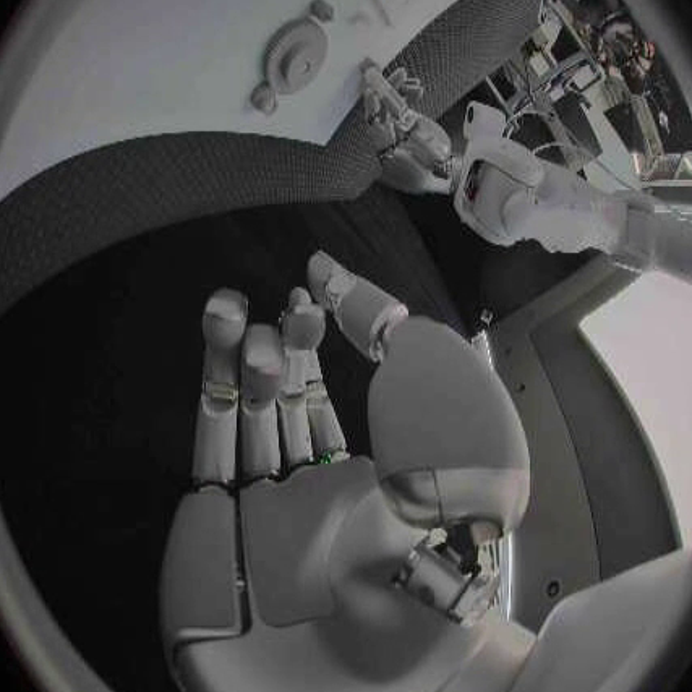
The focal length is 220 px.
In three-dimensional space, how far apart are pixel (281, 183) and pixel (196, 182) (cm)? 15.3 cm
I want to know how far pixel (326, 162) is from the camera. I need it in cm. 33.5 cm
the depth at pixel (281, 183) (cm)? 29.5 cm
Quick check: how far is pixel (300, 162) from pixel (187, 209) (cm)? 17.8 cm
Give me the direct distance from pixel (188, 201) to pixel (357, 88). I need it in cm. 23.5 cm
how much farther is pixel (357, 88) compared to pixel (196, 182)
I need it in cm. 3.3 cm
